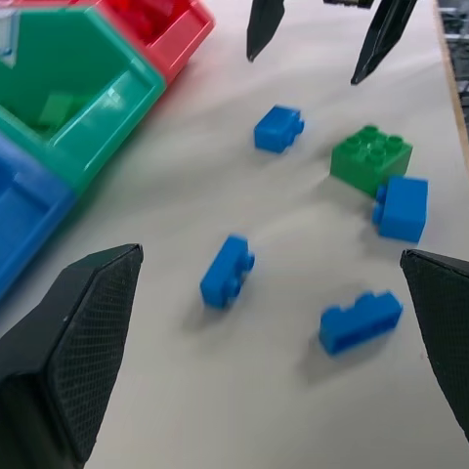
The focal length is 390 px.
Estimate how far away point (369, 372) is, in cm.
15.0
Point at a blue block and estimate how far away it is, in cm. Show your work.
Location: (222, 282)
Endpoints: (209, 305), (246, 243)
Apparent span = √((246 - 209)² + (305 - 243)²) = 72 px
True span ≈ 3.3 cm
Depth = focal length · true span / apparent span = 390 · 3.3 / 72 = 17.9 cm
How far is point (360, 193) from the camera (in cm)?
22.2
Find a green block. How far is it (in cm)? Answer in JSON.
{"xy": [372, 155], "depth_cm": 21.1}
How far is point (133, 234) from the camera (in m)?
0.215
